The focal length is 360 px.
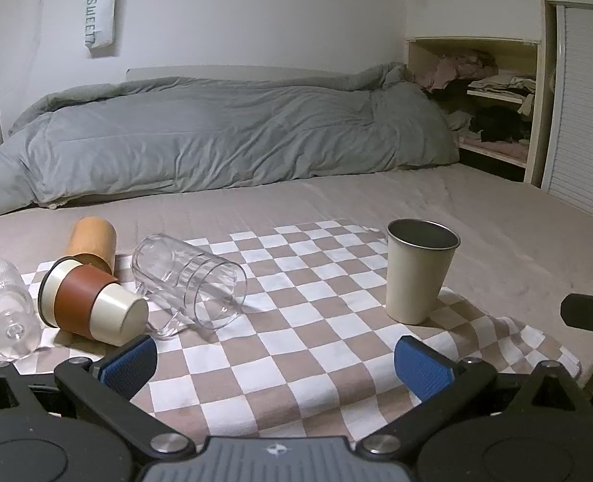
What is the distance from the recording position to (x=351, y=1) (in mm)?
1455

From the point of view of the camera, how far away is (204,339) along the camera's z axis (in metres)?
0.352

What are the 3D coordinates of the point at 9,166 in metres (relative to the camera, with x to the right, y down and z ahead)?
(-0.841, -0.231, 0.796)

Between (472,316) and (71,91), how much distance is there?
4.562 ft

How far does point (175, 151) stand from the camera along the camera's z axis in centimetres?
104.5

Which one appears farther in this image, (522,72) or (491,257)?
(522,72)

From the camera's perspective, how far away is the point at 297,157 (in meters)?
1.228

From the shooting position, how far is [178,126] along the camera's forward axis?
108.1cm

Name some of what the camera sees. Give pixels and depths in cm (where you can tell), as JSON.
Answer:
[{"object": "beige metal cup", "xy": [419, 271], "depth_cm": 35.7}, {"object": "ribbed clear glass", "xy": [6, 307]}, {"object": "clear glass mug", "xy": [190, 281]}, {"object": "grey duvet", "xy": [218, 133], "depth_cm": 112.4}, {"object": "checkered cloth", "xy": [301, 336], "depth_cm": 36.9}, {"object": "open closet", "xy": [493, 109], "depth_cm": 156.1}]

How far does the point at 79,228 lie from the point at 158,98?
2.938 ft

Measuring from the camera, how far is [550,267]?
2.157 feet

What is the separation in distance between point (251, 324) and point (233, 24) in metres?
1.375

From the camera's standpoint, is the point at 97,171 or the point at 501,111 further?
the point at 501,111

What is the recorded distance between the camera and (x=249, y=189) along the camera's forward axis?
3.661ft

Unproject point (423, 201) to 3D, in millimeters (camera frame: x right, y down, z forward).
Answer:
(390, -121, 1052)

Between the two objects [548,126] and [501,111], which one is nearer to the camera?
[548,126]

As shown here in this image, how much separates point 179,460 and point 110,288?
12.25 inches

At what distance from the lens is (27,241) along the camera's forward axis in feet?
2.218
